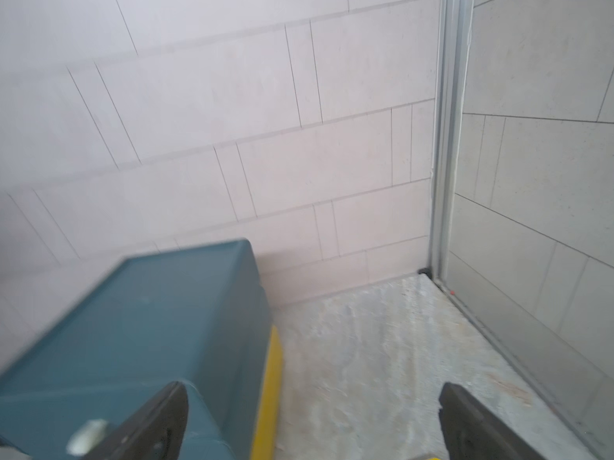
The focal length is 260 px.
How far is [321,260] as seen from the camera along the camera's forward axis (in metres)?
0.561

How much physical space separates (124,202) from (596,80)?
64.4 cm

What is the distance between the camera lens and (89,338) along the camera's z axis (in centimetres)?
23.8

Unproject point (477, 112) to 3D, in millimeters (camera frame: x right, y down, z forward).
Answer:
(267, -171, 413)

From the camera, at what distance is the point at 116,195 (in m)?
0.465

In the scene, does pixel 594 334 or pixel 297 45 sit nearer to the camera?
pixel 594 334

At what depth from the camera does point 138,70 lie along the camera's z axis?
396mm

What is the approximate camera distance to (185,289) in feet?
0.913

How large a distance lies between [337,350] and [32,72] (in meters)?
0.596

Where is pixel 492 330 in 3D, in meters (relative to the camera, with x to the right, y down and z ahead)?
(0.339, 0.172, 0.466)

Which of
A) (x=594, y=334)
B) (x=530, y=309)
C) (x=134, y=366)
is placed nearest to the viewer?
(x=134, y=366)

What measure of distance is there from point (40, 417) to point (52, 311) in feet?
1.499

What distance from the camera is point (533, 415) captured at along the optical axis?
31.4 cm

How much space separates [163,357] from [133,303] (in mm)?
101

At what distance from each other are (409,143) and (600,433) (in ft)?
1.495

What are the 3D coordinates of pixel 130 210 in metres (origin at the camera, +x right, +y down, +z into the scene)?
(-0.312, -0.032, 0.477)

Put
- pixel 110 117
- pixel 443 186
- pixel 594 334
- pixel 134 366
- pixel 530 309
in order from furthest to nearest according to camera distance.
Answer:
pixel 443 186, pixel 110 117, pixel 530 309, pixel 594 334, pixel 134 366

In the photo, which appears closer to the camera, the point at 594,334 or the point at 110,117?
the point at 594,334

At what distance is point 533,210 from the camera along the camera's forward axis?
0.350 metres

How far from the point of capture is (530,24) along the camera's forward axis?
12.30 inches

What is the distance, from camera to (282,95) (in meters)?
0.429

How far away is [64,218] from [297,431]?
0.509 m
